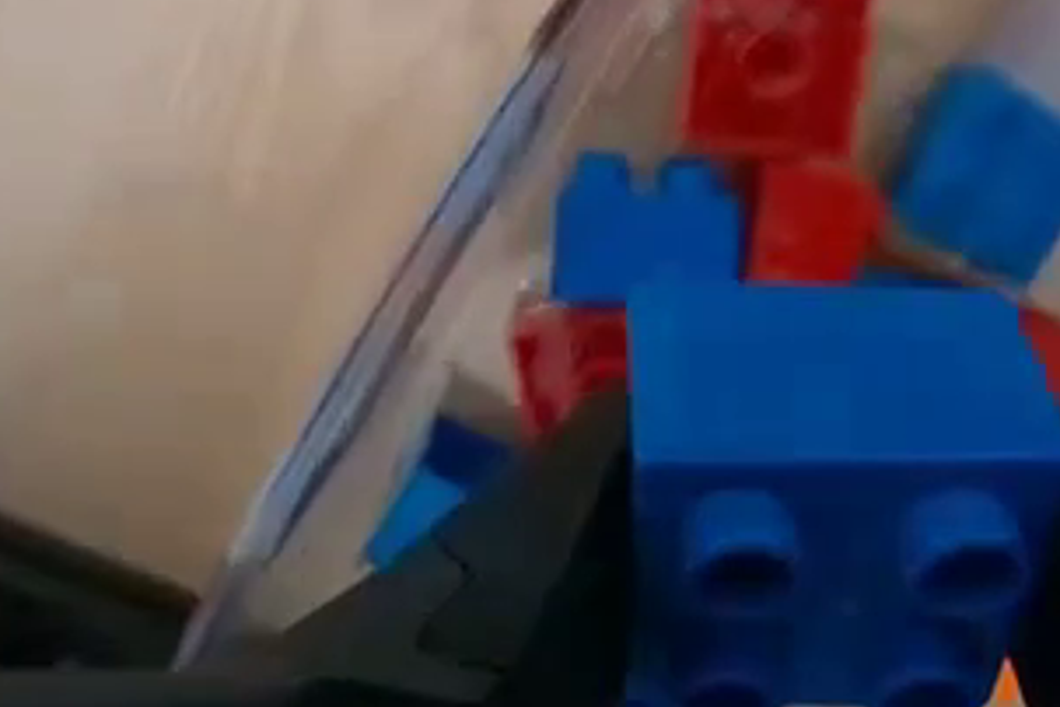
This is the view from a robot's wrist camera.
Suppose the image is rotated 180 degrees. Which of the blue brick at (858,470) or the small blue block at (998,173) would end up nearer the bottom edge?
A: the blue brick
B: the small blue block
B
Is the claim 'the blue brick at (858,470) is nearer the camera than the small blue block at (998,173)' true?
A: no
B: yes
B
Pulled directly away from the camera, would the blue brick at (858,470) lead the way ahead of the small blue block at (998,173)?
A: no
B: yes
A
